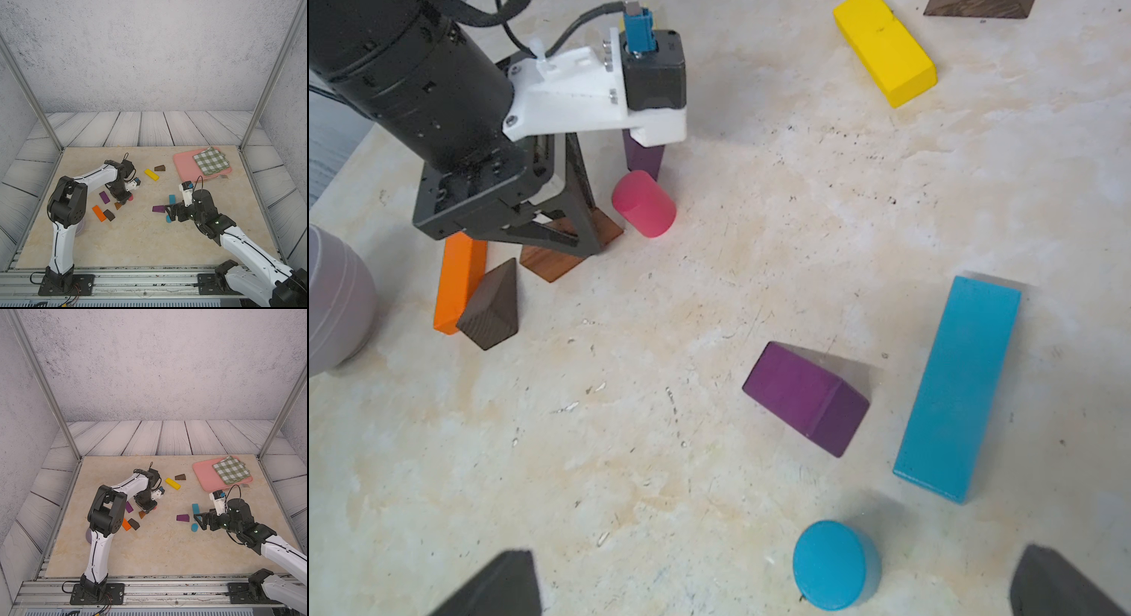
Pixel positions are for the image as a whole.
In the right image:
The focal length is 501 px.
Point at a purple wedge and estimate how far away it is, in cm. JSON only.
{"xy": [804, 397], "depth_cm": 23.2}
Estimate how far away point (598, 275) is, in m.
0.337
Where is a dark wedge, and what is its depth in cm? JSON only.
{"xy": [492, 307], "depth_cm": 33.2}
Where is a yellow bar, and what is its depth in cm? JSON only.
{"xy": [883, 44], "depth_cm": 30.7}
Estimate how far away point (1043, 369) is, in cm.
21.7
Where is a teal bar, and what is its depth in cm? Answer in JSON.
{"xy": [957, 388], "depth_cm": 21.5}
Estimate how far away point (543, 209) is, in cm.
28.4
